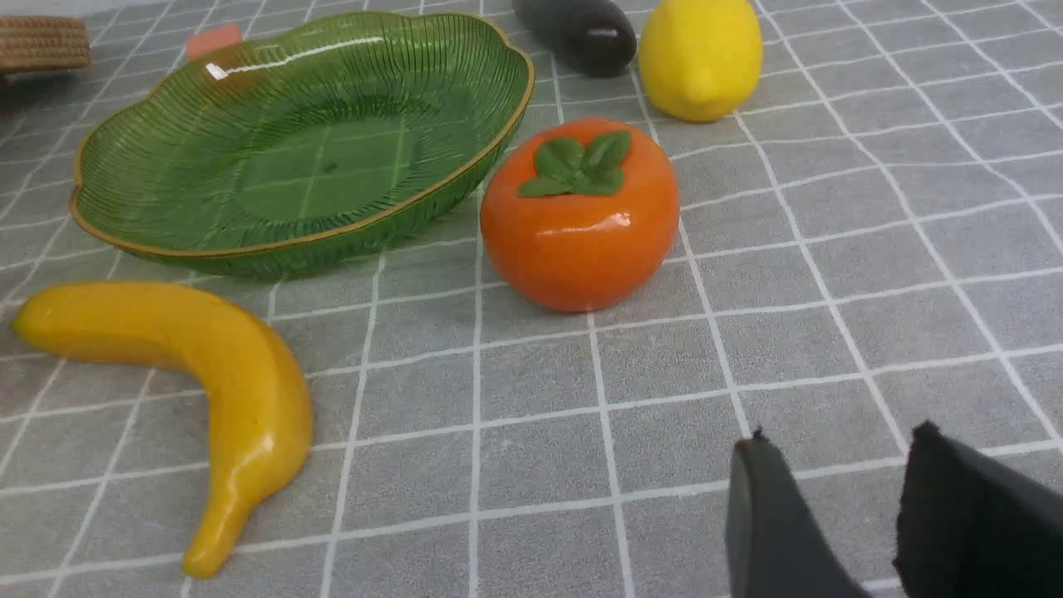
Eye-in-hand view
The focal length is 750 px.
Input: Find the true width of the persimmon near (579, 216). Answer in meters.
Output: 0.082 m
